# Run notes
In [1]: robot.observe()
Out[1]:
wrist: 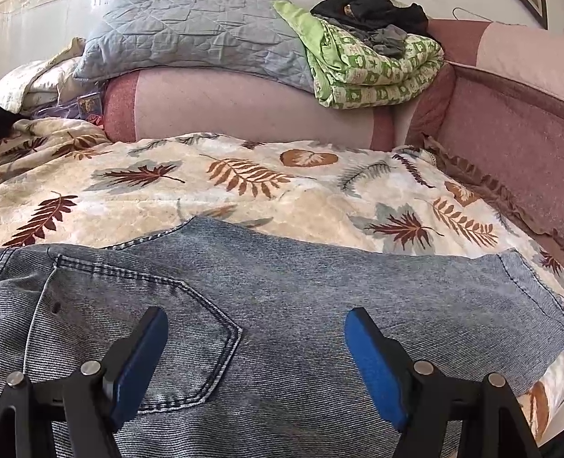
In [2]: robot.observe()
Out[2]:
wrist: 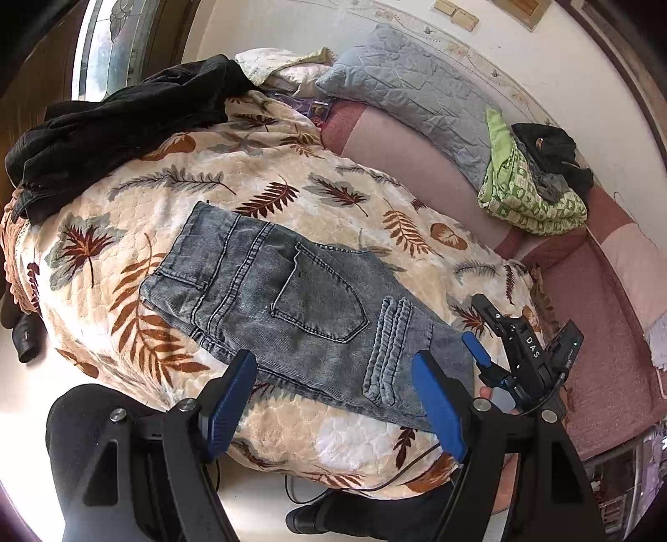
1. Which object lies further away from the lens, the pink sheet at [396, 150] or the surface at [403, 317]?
Probably the pink sheet at [396, 150].
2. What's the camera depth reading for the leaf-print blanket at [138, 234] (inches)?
It's roughly 10.6 inches from the lens.
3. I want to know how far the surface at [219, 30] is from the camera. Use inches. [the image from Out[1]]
Close to 20.6 inches.
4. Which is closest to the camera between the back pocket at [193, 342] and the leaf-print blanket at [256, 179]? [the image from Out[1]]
Should be the back pocket.
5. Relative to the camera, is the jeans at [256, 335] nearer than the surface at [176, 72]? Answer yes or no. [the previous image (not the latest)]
yes
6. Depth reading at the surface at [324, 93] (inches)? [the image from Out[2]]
I'd estimate 24.3 inches.
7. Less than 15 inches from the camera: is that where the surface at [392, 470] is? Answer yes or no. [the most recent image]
yes
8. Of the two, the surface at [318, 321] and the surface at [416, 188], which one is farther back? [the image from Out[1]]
The surface at [416, 188] lies farther out.
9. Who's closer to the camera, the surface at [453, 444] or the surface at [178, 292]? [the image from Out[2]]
The surface at [453, 444] is the nearer one.
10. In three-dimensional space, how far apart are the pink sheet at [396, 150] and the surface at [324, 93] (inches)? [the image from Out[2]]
Around 11.4 inches.
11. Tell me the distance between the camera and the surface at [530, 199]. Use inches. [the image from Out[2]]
Somewhere near 21.9 inches.
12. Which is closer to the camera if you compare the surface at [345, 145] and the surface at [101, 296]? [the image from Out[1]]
The surface at [101, 296], it seems.
